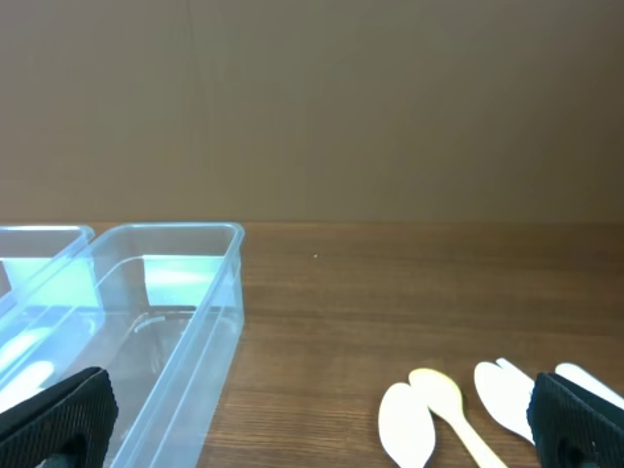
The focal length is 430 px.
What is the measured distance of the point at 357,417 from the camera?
1.020 ft

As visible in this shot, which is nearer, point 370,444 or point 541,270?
point 370,444

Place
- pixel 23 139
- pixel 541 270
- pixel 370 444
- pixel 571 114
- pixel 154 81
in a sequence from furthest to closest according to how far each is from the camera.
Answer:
pixel 23 139, pixel 154 81, pixel 571 114, pixel 541 270, pixel 370 444

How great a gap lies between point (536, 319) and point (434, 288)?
102 mm

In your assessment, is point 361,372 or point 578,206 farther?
point 578,206

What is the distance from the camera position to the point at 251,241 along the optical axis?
584 millimetres

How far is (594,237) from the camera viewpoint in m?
0.54

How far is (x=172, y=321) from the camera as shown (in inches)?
16.76

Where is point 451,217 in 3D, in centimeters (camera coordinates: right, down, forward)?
(19.9, -2.4, 60.6)

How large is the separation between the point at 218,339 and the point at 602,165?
527mm

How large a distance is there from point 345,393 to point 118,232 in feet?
0.80

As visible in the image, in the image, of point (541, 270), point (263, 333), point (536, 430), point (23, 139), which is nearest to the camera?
point (536, 430)

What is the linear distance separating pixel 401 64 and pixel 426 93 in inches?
1.89

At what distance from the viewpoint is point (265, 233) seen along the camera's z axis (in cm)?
60.4

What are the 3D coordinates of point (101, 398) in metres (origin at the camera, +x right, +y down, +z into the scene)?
(-0.044, 0.035, 0.091)

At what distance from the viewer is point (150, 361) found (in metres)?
0.38

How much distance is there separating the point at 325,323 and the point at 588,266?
315 mm

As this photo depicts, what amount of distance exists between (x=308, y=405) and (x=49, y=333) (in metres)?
0.23

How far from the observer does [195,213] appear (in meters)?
0.65

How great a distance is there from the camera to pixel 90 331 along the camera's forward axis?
1.320 feet

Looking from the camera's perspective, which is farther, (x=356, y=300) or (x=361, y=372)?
(x=356, y=300)

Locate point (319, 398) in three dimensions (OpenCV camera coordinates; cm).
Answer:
(0.6, 12.6, 32.8)

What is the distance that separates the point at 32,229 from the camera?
1.342 ft
